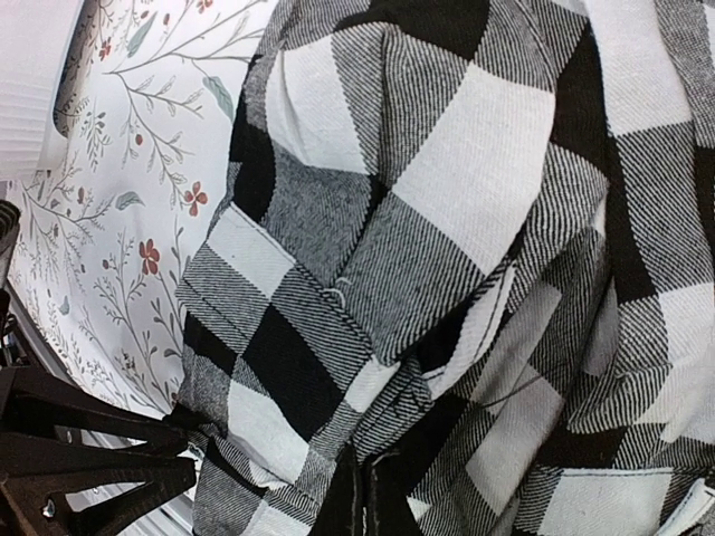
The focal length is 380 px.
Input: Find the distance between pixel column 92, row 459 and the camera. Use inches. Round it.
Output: 4 inches.
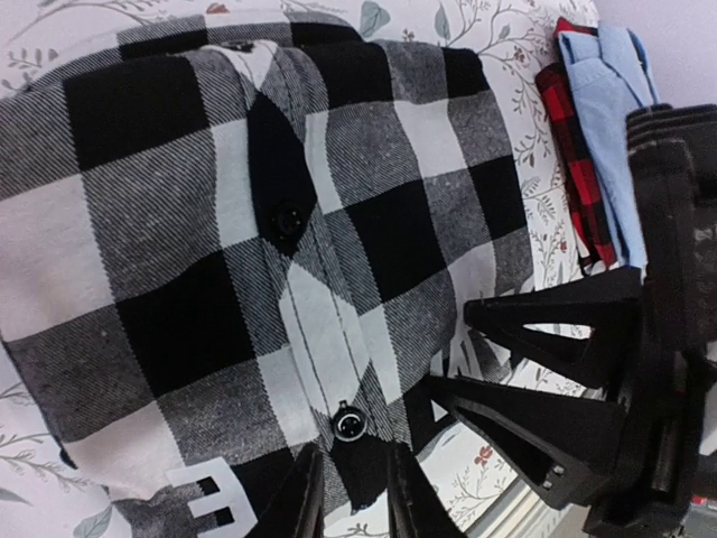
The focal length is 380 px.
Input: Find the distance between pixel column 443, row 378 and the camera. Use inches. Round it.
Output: 6 inches.
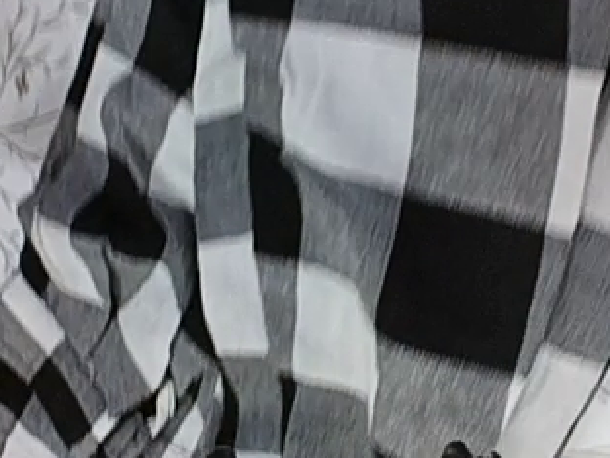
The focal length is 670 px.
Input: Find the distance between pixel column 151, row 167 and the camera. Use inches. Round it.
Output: 9 inches.
